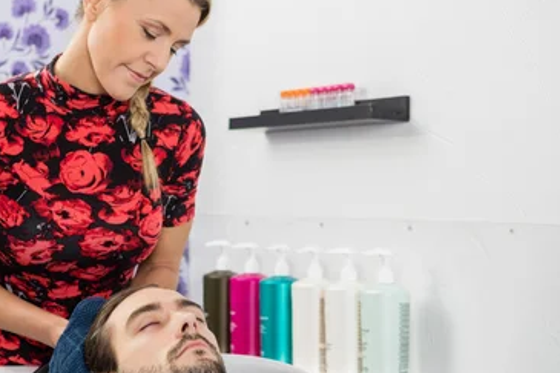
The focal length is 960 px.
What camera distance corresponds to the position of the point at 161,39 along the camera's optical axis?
1.49 metres

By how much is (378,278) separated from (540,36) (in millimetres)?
585

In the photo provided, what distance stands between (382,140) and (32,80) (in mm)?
800

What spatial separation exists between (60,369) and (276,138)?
1.06 meters

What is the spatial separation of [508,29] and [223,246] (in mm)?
889

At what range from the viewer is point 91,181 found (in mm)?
1609

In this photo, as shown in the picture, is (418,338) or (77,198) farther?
(418,338)

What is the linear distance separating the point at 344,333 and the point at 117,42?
0.83m

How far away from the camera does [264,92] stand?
238cm

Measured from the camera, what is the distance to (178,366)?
141cm

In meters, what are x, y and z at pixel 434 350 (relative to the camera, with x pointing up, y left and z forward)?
(-0.34, -0.32, 1.99)

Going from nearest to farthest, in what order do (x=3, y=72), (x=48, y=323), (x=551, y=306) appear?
(x=48, y=323) < (x=551, y=306) < (x=3, y=72)

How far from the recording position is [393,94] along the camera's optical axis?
6.80 feet

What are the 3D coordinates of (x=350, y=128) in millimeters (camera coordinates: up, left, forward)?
(130, -157, 2164)

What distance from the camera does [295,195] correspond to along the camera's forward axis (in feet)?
7.52

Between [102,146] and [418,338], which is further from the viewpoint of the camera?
[418,338]

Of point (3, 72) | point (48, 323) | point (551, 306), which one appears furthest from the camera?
point (3, 72)

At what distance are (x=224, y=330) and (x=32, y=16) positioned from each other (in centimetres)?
87

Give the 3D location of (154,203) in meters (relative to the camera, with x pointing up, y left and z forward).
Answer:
(-0.03, 0.22, 1.65)

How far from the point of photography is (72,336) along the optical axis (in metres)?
1.44

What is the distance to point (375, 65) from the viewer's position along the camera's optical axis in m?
2.11

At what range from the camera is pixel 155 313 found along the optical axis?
146 centimetres

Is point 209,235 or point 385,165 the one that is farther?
point 209,235
